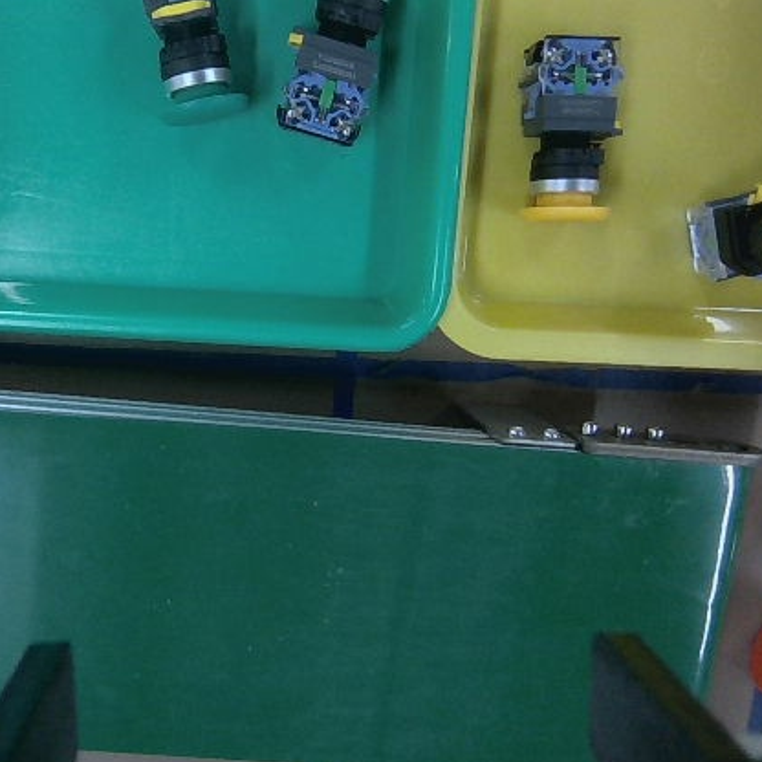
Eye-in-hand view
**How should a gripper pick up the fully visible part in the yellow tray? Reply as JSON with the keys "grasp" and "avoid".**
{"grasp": "hold it gently by the sides of its dark body", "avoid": "pressing the cap or squeezing the screw terminals"}

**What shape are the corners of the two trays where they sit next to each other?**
Rounded

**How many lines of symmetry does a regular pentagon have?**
Five

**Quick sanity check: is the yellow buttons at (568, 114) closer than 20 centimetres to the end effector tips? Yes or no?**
No.

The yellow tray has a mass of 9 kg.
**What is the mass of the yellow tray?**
The yellow tray has a mass of 9 kg.

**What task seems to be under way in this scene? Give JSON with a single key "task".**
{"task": "sorting push-button switches into trays by colour"}

